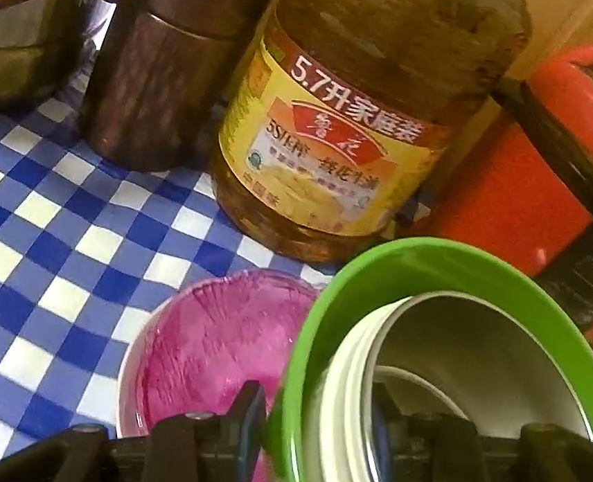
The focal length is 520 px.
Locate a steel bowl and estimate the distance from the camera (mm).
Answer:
(477, 350), 179 mm

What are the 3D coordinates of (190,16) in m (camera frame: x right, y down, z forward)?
(-0.078, -0.164, 0.346)

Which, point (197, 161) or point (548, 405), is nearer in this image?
point (548, 405)

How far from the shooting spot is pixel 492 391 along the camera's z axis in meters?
0.18

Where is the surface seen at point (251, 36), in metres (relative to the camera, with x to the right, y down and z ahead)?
(-0.036, -0.161, 0.383)

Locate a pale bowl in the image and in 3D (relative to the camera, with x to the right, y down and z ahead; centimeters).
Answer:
(342, 419), at (1.1, 4.2, 11.6)

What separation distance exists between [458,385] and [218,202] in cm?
29.1

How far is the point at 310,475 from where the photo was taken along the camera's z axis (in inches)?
4.33

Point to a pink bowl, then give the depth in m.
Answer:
(220, 342), 0.308 m

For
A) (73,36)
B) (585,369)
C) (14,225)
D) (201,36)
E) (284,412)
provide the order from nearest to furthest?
(284,412) → (585,369) → (14,225) → (201,36) → (73,36)

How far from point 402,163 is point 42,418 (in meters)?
0.29

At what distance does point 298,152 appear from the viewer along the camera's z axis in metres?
0.35

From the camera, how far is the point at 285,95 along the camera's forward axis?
1.118 feet

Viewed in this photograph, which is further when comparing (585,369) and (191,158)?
(191,158)

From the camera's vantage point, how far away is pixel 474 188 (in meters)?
0.40

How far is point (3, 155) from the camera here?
14.30 inches

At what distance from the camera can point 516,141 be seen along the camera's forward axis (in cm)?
36.4

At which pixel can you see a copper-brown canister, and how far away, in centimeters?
(171, 51), 36.3 centimeters

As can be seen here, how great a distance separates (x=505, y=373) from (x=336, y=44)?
222 millimetres

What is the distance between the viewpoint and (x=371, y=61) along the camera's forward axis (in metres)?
0.30

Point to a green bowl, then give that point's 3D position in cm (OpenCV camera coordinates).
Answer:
[560, 329], at (10.1, 3.3, 17.7)

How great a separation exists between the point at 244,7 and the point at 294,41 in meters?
0.06
